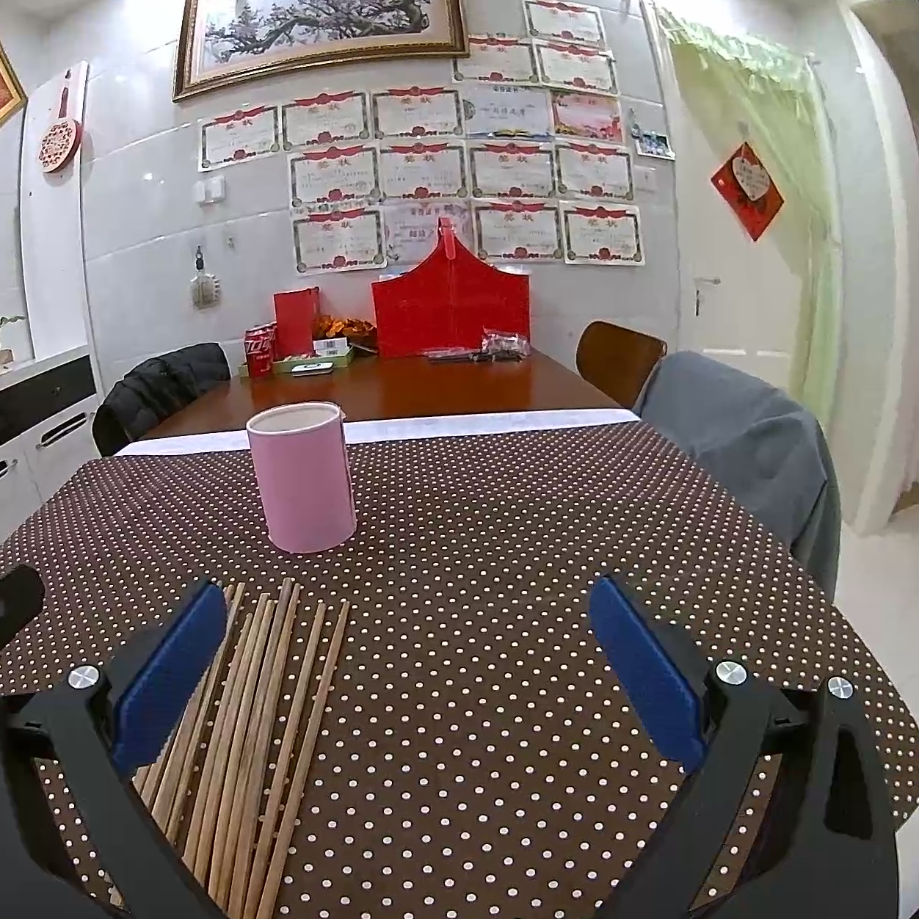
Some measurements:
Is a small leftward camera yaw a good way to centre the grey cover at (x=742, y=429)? no
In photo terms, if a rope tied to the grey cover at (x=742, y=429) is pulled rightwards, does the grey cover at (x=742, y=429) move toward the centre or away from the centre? away from the centre
